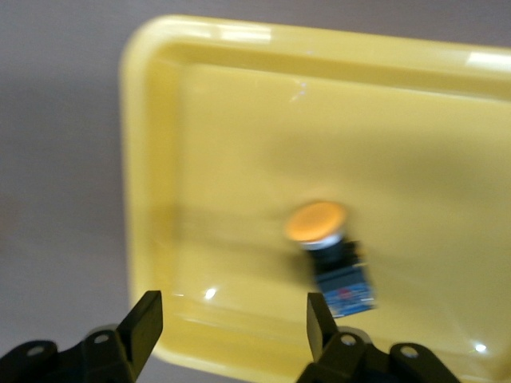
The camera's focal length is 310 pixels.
The yellow mushroom-cap button is out of line with the gripper, and to fix that it must be moved in the image to the left.
The vertical direction in the image that takes the gripper away from the yellow mushroom-cap button is down.
Seen from the camera, the offset of the yellow tray at 252,121 from the yellow mushroom-cap button at 318,219 is 0.043 m left, 0.066 m up and 0.007 m forward.
